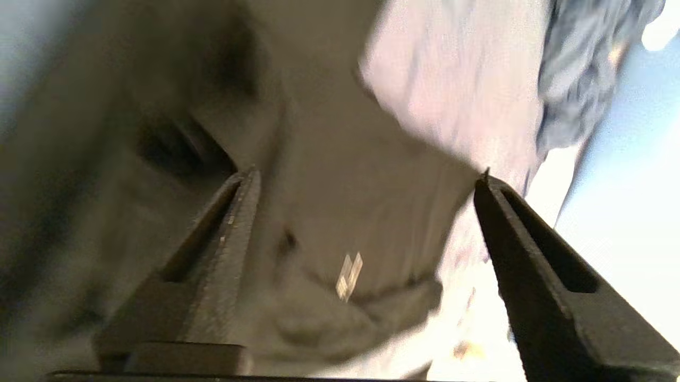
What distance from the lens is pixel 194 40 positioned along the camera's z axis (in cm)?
18.5

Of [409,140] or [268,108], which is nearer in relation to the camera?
[268,108]

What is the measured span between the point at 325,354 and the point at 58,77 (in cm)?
35.1

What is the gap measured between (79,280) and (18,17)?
0.122 metres

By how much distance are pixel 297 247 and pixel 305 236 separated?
0.038 feet

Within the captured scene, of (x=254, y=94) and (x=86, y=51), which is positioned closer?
(x=86, y=51)

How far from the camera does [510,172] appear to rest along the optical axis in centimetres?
83.1

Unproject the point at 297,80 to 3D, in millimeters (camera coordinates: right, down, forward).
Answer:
(-27, -79, 236)

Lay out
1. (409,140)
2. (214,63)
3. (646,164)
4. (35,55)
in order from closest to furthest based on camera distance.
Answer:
(35,55), (214,63), (409,140), (646,164)

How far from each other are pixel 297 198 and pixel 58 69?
0.163 meters

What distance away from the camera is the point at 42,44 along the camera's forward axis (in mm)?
142

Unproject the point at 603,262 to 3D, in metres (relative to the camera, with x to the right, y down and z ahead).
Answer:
(0.842, 0.209, 1.077)

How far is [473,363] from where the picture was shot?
1401 millimetres

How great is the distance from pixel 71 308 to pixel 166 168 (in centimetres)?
8.6

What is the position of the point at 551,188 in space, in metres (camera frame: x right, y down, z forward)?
(0.670, -0.025, 1.072)

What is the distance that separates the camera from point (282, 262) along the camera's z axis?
0.930ft

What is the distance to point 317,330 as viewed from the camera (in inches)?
14.25

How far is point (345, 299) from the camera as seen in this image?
0.385 meters

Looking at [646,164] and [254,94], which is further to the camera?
[646,164]

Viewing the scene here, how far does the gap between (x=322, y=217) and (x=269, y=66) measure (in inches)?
5.41

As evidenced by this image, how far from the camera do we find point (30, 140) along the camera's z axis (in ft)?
0.487

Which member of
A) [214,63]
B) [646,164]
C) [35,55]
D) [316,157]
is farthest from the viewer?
[646,164]

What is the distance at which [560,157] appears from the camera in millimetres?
1044
